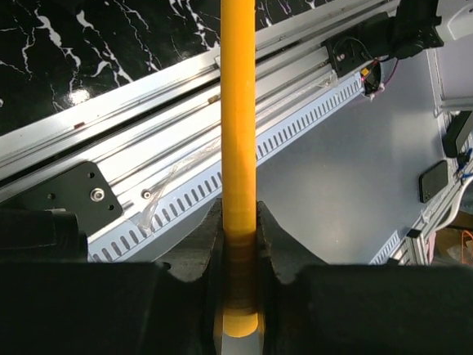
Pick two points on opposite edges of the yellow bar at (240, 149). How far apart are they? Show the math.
Physical size ≈ 1.0 cm
Edges: (222, 149), (254, 149)
Size in pixels = 254 - 222 = 32 px
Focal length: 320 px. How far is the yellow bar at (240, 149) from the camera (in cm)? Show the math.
Distance = focal length × physical size / size in pixels = 320 × 1.0 / 32 = 10.0 cm
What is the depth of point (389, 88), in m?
0.670
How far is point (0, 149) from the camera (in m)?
0.285
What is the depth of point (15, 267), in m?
0.033
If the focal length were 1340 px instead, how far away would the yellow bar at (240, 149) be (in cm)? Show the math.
Distance = focal length × physical size / size in pixels = 1340 × 1.0 / 32 = 41.9 cm
